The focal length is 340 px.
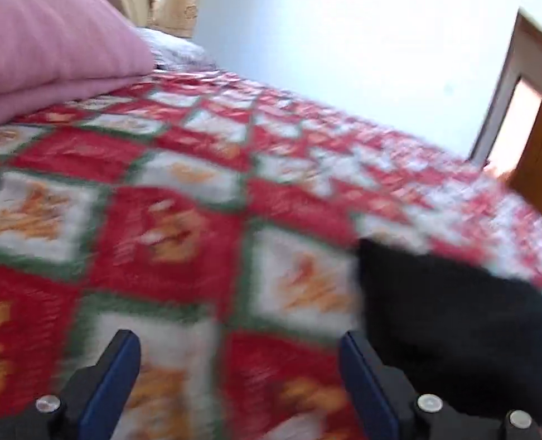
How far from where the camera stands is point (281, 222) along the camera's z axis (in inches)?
9.72

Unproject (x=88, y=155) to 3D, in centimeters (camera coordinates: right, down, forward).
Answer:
(-14.6, -5.5, 24.4)

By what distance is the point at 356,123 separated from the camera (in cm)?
110.4

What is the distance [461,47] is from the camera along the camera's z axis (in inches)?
83.40

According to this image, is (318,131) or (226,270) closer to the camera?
(226,270)

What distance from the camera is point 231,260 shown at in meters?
0.20

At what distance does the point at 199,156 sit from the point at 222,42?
7.215 feet

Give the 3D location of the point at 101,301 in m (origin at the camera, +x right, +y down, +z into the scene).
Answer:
(-0.080, 0.038, 0.144)

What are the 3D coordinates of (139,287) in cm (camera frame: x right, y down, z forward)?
(-6.6, 3.3, 15.9)

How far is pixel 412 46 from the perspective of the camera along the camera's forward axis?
2147 millimetres

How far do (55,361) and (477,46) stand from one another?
3030mm

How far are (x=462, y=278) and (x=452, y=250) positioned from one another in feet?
0.38

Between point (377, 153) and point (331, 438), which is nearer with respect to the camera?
point (331, 438)

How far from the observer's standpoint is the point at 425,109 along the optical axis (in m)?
2.37

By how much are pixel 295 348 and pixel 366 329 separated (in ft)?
0.16

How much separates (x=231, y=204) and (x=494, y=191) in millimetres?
1194

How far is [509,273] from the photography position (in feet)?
1.21

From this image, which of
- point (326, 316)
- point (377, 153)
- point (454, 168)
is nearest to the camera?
point (326, 316)

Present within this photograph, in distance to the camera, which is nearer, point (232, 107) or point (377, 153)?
point (232, 107)

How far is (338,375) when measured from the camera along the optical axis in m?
0.15

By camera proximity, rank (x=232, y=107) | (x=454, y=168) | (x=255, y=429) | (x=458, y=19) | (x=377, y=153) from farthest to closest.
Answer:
1. (x=458, y=19)
2. (x=454, y=168)
3. (x=377, y=153)
4. (x=232, y=107)
5. (x=255, y=429)

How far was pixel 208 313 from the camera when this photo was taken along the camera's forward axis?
0.16 meters

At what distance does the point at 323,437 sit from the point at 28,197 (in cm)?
21.8
